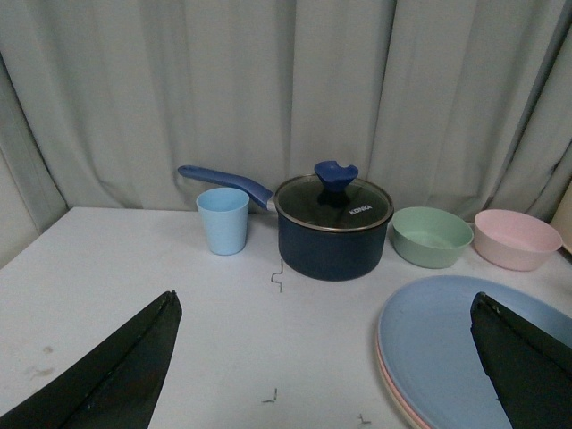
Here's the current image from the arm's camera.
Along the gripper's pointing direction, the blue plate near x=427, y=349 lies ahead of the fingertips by 191 millimeters.
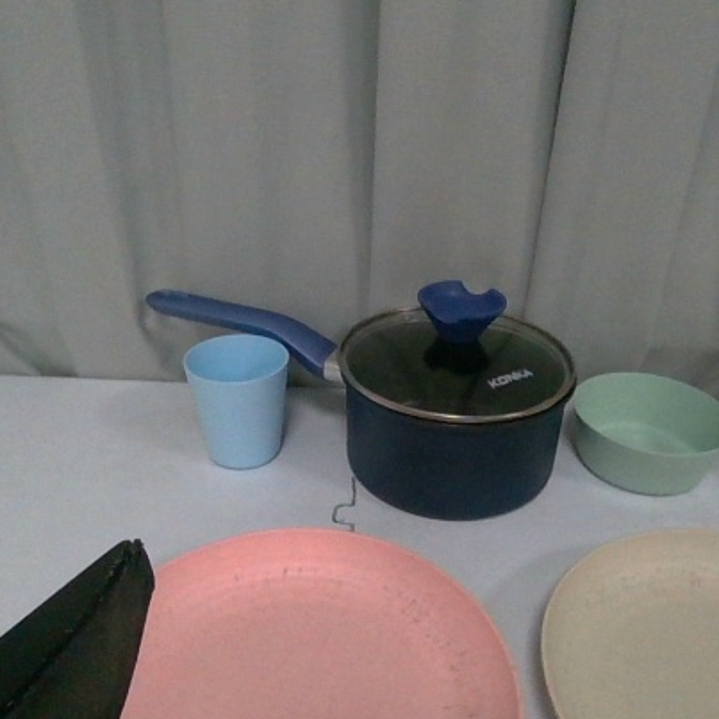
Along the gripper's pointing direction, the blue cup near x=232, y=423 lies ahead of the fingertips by 364 millimeters.
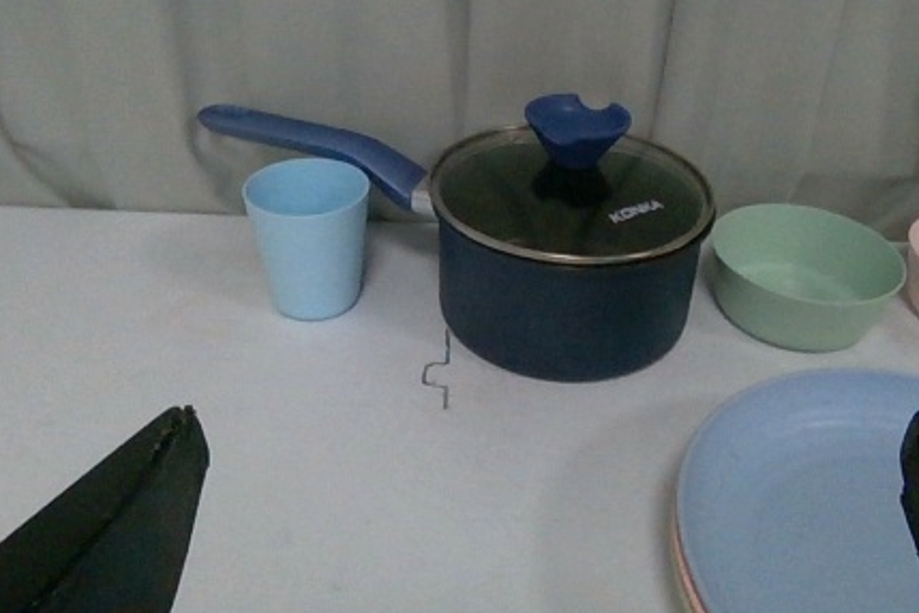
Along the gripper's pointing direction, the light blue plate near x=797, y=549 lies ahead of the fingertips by 188 millimeters.
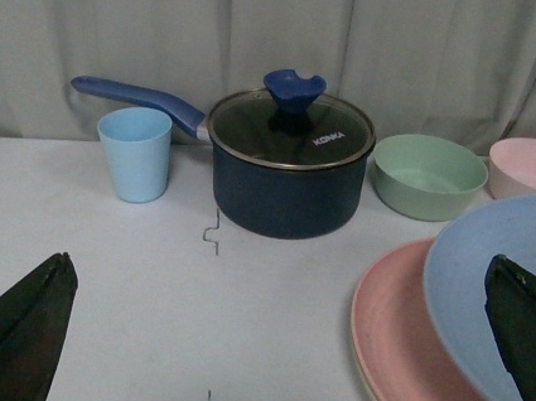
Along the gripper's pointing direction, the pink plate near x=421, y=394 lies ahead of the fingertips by 139 millimeters.
